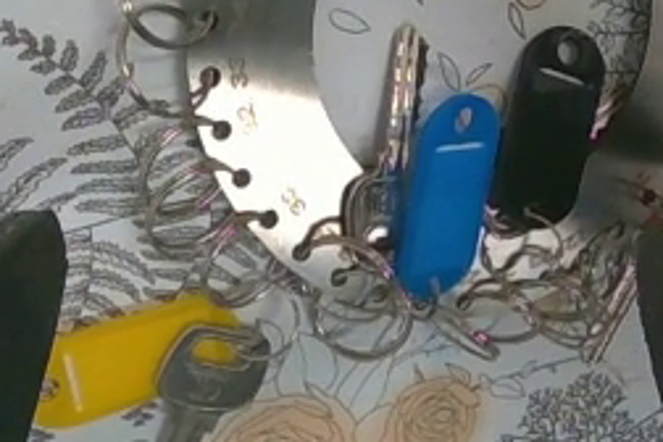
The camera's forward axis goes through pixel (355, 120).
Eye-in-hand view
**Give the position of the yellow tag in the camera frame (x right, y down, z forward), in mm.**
(-52, 51, 214)

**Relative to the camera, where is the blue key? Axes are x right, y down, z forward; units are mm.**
(22, 7, 227)

